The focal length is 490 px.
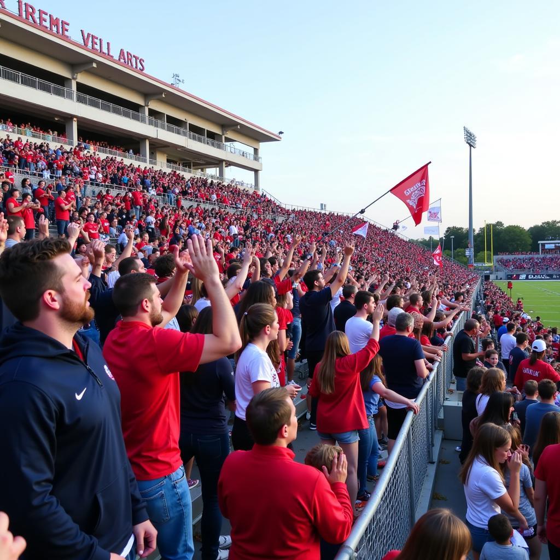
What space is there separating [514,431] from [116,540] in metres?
3.18

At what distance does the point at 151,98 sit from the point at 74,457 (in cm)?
3997

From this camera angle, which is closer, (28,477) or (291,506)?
(28,477)

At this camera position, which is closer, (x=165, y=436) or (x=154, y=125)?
(x=165, y=436)

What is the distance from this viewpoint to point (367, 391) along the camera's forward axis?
498cm

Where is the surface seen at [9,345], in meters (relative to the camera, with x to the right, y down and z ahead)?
(-0.96, 0.23, 1.75)

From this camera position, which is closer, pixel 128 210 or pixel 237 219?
pixel 128 210

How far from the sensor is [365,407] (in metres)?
4.84

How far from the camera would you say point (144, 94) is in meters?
37.5

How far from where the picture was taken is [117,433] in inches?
78.7

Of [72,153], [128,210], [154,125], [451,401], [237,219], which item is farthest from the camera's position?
[154,125]

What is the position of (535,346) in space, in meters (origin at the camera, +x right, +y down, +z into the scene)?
(4.03, 1.05, 7.75)

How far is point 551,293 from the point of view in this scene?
59500 millimetres

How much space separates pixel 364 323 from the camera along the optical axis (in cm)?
532

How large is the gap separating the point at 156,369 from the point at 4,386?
96 cm

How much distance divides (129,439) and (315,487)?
1080 millimetres

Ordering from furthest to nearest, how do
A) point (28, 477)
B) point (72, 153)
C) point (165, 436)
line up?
point (72, 153), point (165, 436), point (28, 477)

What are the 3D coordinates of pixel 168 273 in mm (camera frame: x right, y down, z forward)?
(-1072, -66, 4695)

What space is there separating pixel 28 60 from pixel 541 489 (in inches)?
1304

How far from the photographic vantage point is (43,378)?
1664 mm

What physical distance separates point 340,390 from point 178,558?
1.90m

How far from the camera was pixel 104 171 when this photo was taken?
2323 centimetres

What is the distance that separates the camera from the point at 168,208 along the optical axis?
71.0 ft
